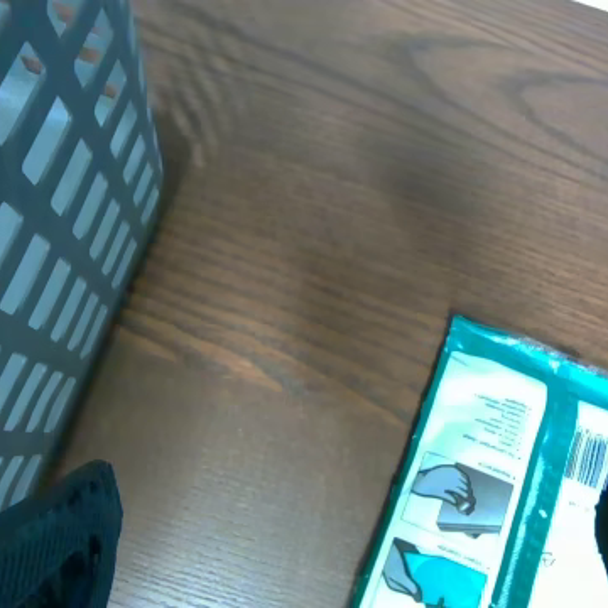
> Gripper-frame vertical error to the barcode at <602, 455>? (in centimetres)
down by 13.9
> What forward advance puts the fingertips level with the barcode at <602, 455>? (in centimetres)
16.8
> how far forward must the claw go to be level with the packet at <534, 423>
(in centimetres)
17.6
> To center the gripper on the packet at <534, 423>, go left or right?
right
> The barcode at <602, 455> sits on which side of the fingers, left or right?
right
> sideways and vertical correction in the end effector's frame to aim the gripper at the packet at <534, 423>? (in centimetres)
right by 9.4; down by 12.2
